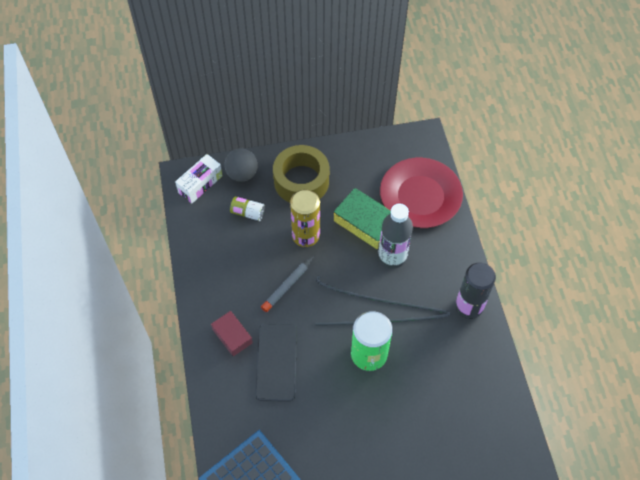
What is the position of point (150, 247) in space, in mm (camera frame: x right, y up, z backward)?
(-544, -24, -2719)

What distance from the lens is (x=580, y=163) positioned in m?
2.881

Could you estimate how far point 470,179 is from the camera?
284.8 cm

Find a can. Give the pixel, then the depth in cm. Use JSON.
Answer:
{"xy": [475, 290], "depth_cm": 147.8}

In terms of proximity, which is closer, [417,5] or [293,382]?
[293,382]

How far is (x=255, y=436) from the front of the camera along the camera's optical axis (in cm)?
146.1

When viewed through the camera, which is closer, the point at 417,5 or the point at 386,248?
the point at 386,248

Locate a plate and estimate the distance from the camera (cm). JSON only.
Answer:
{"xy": [423, 191], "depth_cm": 171.6}

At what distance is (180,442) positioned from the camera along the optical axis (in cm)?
241.2

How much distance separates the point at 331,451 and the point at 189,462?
103.4cm

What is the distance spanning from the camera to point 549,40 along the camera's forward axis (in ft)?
10.332

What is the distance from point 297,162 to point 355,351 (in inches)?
17.62

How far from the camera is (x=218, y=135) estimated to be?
2.251 meters

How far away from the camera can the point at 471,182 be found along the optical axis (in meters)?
2.843

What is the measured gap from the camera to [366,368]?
1521mm

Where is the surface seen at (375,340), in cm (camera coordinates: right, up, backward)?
(9.4, -17.0, -143.2)

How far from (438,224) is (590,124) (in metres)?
1.527

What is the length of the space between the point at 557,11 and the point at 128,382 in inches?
86.20
